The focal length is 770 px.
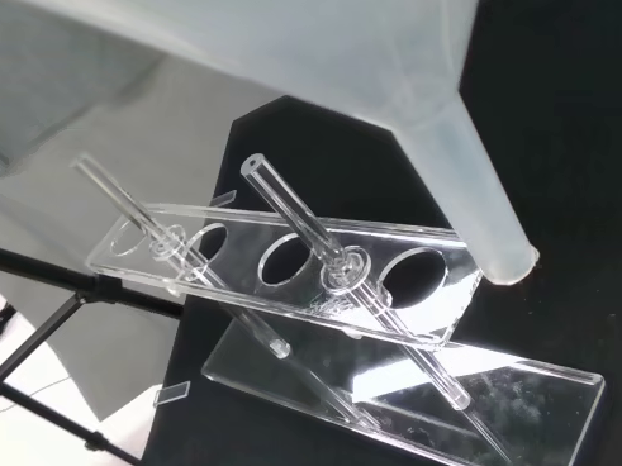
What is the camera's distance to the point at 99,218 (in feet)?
5.638

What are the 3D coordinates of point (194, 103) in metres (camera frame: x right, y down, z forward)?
(-0.237, -0.265, 1.589)

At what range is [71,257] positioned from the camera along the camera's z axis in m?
1.755

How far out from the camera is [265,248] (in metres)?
0.549

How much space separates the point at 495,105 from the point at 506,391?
1.135 ft

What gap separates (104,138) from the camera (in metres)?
1.619

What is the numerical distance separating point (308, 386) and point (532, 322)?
209 mm

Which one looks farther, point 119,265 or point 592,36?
point 592,36

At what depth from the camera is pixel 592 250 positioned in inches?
24.68

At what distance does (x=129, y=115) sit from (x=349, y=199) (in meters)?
0.870

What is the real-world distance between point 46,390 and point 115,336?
73.2 centimetres

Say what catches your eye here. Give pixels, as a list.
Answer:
- translucent white funnel (463, 146)

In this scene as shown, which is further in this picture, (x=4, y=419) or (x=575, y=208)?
(x=4, y=419)

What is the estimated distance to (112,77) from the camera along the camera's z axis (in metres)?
1.543

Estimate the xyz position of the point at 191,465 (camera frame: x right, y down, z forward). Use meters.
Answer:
(-0.112, 0.220, 0.726)

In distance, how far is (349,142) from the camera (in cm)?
92.5

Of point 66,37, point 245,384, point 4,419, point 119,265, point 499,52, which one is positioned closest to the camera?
point 119,265

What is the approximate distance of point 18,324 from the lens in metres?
2.639
